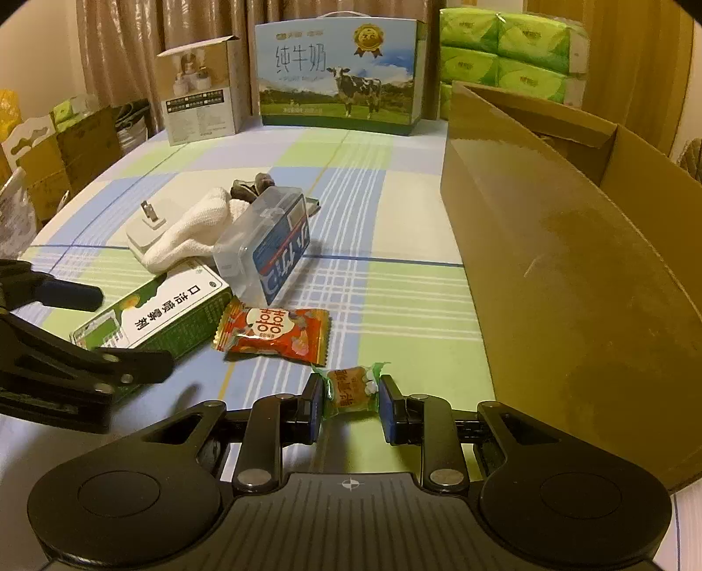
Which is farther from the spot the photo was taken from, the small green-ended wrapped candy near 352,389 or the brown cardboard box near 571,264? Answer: the small green-ended wrapped candy
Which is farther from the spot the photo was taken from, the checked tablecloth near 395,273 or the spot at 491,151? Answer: the checked tablecloth near 395,273
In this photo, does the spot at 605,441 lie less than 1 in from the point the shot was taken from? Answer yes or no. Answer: no
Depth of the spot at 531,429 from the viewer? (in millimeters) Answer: 73 mm
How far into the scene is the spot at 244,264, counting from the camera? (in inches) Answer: 7.6 in
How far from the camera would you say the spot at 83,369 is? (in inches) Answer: 3.7 in
